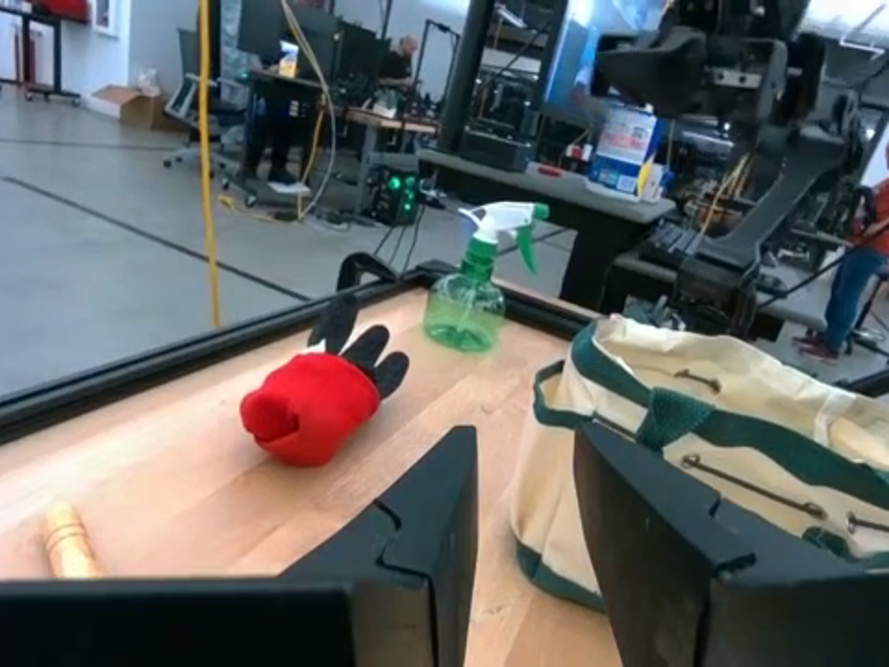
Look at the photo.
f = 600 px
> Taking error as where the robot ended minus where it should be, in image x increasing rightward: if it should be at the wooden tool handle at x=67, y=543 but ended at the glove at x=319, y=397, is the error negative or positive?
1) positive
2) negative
1
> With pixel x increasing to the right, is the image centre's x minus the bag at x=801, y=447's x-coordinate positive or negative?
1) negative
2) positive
1
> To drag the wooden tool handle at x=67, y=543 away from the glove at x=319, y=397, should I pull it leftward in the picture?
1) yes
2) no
1
